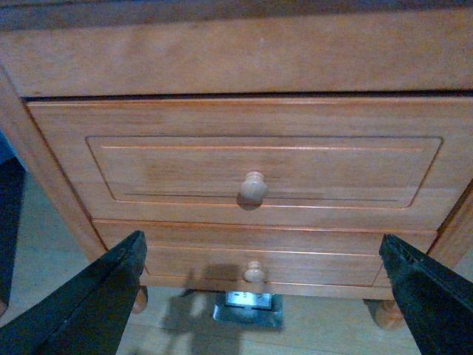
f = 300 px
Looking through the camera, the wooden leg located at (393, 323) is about 46.4 cm away.
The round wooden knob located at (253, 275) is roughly 2.4 cm across.
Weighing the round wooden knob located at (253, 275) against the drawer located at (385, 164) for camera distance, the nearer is the drawer.
